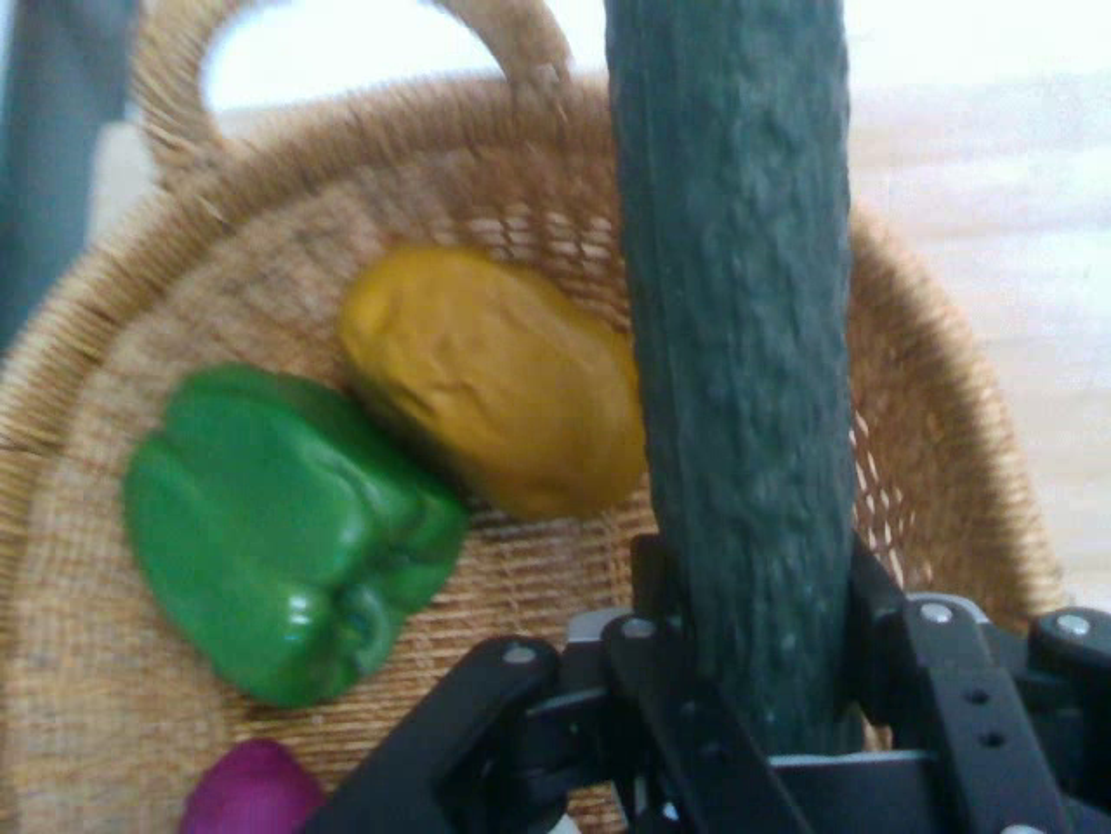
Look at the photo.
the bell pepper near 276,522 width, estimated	8.1 cm
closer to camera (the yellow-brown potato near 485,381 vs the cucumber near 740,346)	the cucumber
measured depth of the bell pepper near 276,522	24.9 cm
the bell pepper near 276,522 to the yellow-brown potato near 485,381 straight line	5.9 cm
